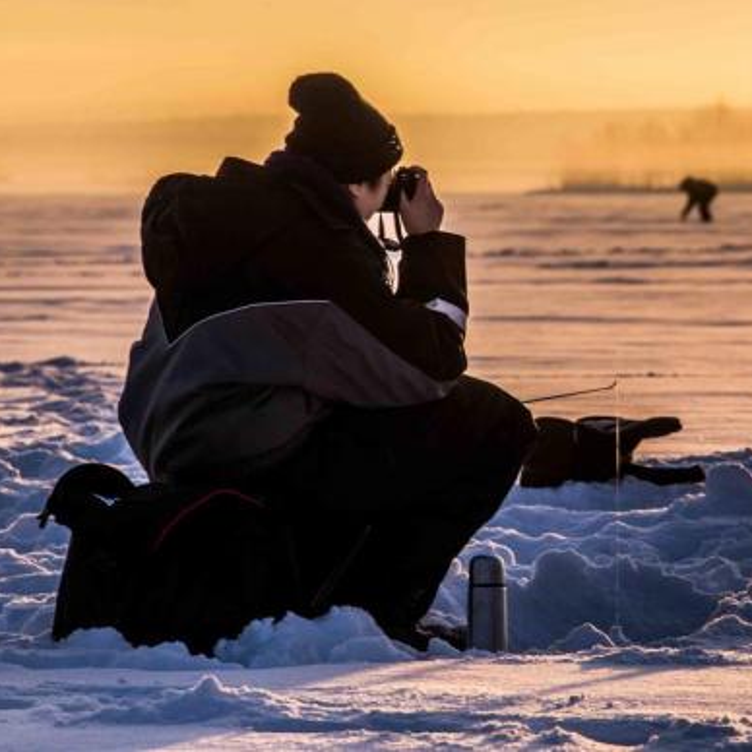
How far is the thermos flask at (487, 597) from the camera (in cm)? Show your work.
Opposite edges: (485, 552), (487, 652)
Actual size ≈ 25.9 cm
Apparent size = √((487 - 485)² + (652 - 552)²) = 100 px
Focal length ≈ 5330 px
Distance from the camera = focal length × actual size / apparent size = 5330 × 25.9 / 100 = 1380.5 cm
